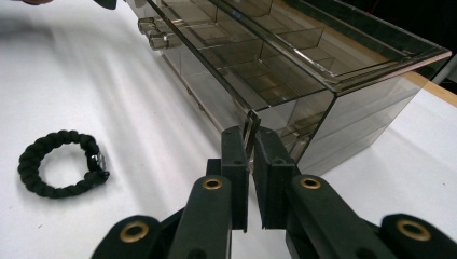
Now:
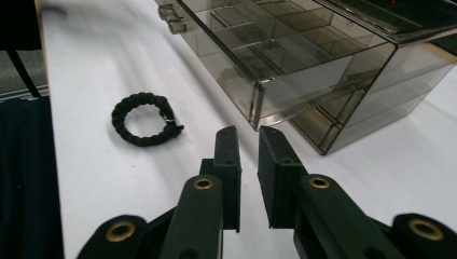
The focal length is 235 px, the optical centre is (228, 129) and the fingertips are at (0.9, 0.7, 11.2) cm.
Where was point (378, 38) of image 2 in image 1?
[318, 83]
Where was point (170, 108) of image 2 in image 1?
[98, 148]
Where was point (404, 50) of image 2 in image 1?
[348, 96]
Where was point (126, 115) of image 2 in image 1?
[46, 156]
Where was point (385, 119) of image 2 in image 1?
[341, 156]
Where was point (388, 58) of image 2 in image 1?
[329, 106]
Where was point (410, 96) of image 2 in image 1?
[369, 131]
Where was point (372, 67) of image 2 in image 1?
[314, 114]
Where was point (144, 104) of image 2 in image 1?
[69, 142]
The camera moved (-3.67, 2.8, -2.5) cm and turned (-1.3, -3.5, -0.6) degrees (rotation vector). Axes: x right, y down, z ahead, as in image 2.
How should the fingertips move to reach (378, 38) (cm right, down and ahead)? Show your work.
In image 1: (318, 83)
Lens distortion: small
Without the rotation = (318, 83) rotated by (1.3, 3.5, 0.6) degrees = (336, 77)
Parallax in x = 336 − 378 = -42 px
Pixels from centre = 336 − 228 = 108 px
Depth = (focal length × move right − pixels from centre × move ahead) ÷ parallax = (235 × (-3.67) − 108 × (-2.5)) ÷ (-42) = (-862.45 − (-270)) ÷ (-42) = -592.45 ÷ (-42) = 14.1 cm
Right of the camera = (x − centre x) × depth ÷ focal length = (378 − 228) × 14.1 ÷ 235 = 9.0 cm
Down from the camera = (y − centre y) × depth ÷ focal length = (38 − 129) × 14.1 ÷ 235 = -5.5 cm
Offset = (right, down, depth) − fingertips = (9.0, -5.5, 14.1) − (0.9, 0.7, 11.2) = (8.1, -6.2, 2.9) cm
Is that point where the fingertips would close? no
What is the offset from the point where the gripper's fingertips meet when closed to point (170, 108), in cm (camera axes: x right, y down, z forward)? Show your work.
In image 1: (98, 148)
Lens distortion: small
Without the rotation = (98, 148) rotated by (1.3, 3.5, 0.6) degrees = (116, 141)
Parallax in x = 116 − 170 = -54 px
Pixels from centre = 116 − 228 = -112 px
Depth = (focal length × move right − pixels from centre × move ahead) ÷ parallax = (235 × (-3.67) − (-112) × (-2.5)) ÷ (-54) = (-862.45 − 280) ÷ (-54) = -1142.45 ÷ (-54) = 21.2 cm
Right of the camera = (x − centre x) × depth ÷ focal length = (170 − 228) × 21.2 ÷ 235 = -5.2 cm
Down from the camera = (y − centre y) × depth ÷ focal length = (108 − 129) × 21.2 ÷ 235 = -1.9 cm
Offset = (right, down, depth) − fingertips = (-5.2, -1.9, 21.2) − (0.9, 0.7, 11.2) = (-6.1, -2.6, 10.0) cm
Is that point where the fingertips would close? no
